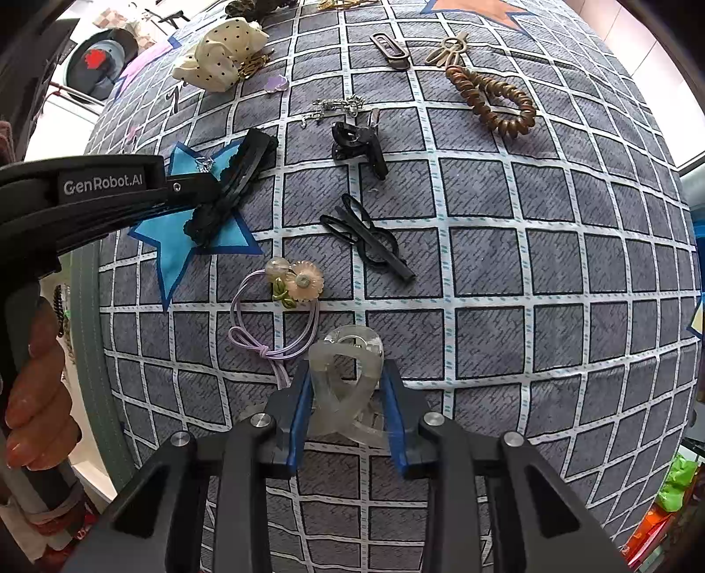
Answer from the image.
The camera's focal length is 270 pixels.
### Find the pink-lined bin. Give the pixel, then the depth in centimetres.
Pink-lined bin not visible

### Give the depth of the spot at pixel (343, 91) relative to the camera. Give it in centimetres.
13.7

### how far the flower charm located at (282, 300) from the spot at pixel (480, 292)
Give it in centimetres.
9.6

